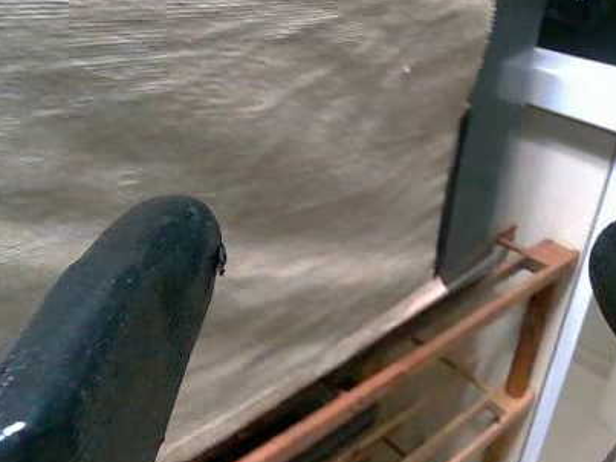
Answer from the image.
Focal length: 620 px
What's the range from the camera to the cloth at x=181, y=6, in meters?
Around 0.222 meters
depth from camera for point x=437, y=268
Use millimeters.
Around 438 millimeters
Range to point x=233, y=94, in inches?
Around 9.9 inches
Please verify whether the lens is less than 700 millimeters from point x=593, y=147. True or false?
True
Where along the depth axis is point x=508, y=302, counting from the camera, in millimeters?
Around 507 millimeters
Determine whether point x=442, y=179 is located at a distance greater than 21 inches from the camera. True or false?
False
